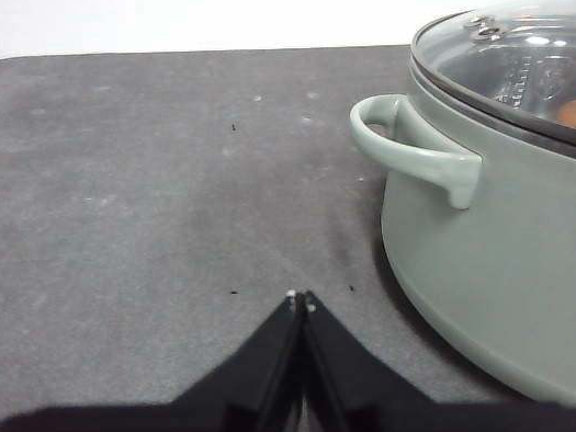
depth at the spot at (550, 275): 19 centimetres
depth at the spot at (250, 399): 8 centimetres
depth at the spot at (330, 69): 65 centimetres
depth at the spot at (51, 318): 29 centimetres
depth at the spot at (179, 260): 33 centimetres
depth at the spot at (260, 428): 8 centimetres
